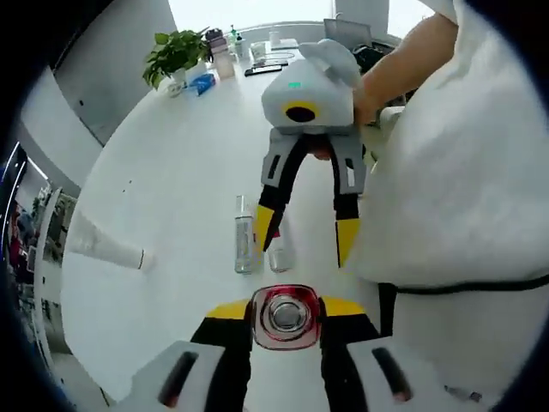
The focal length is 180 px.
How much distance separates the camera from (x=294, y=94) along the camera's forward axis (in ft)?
0.360

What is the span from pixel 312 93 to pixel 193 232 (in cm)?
28.4

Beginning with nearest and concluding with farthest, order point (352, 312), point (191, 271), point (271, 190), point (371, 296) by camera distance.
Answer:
point (352, 312)
point (271, 190)
point (371, 296)
point (191, 271)

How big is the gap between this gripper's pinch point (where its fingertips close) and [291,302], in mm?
37

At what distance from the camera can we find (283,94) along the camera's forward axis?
11.1 centimetres

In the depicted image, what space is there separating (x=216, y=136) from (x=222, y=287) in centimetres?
34.7

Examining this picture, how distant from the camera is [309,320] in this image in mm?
83

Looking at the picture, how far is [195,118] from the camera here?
459 mm

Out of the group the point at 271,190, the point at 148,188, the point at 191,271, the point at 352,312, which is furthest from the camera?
the point at 148,188

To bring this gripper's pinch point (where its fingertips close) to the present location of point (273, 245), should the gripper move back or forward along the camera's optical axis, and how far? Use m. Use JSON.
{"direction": "forward", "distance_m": 0.120}

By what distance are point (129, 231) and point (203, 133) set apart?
31.2 centimetres

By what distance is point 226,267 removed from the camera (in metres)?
0.263

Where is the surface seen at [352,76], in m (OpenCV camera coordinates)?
(0.054, -0.110, 0.103)

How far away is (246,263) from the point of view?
23.8 centimetres

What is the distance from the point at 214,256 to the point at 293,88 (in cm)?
25.5

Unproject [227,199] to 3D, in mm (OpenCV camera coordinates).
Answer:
(-99, -32, 314)

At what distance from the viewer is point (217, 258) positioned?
270 millimetres

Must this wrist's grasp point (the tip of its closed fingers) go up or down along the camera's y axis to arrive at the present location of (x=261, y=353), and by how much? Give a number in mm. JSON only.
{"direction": "down", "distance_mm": 143}

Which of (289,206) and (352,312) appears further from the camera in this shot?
(289,206)

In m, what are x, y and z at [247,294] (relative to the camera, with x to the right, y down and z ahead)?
(-0.051, 0.112, 0.244)

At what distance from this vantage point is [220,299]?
0.243 m

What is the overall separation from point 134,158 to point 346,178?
647 mm

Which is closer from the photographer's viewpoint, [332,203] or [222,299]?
[222,299]

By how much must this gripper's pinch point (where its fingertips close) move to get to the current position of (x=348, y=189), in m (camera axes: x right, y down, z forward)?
(0.062, -0.076, 0.030)

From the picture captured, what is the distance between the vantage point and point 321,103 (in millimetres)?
113

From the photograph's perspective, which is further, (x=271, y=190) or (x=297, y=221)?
(x=297, y=221)

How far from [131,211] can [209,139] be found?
272 millimetres
